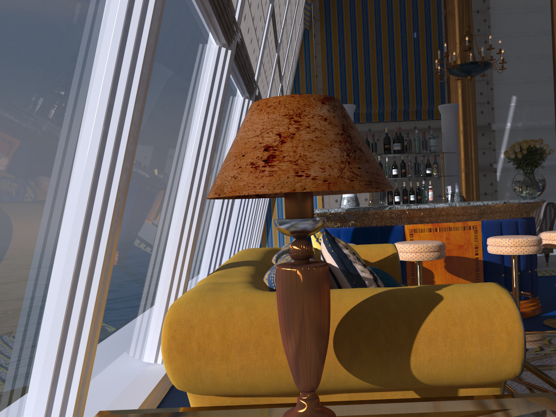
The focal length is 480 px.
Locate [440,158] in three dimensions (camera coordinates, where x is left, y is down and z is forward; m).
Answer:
(-1.75, -0.63, 5.55)

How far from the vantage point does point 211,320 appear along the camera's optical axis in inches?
51.9

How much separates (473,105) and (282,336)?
8.79 metres

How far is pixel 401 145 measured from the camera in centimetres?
531

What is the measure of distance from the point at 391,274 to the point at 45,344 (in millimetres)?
1849

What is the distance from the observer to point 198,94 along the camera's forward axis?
2.62m

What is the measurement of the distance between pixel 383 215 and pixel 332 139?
309 centimetres

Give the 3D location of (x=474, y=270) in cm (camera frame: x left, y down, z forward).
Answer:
(-161, 49, 417)

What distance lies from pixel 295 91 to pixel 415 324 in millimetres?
9859

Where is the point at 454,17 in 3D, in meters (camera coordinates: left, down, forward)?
(-3.06, -3.62, 8.89)

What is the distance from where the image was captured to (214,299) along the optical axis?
4.54 ft

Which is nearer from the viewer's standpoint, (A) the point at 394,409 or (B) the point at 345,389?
(B) the point at 345,389

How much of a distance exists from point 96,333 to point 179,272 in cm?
147

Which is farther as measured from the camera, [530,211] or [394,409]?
[530,211]

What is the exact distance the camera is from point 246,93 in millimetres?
4550

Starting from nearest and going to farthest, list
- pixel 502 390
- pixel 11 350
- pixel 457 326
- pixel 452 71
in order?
pixel 457 326, pixel 502 390, pixel 452 71, pixel 11 350

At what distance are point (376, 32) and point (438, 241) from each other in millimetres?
8110

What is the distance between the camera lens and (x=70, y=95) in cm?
1939

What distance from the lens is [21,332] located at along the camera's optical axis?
59.6ft

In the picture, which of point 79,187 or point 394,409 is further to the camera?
point 394,409

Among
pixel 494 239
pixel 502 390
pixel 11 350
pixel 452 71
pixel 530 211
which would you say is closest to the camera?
pixel 502 390

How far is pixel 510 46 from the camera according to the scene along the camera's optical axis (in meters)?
10.5

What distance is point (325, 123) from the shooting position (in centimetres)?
103
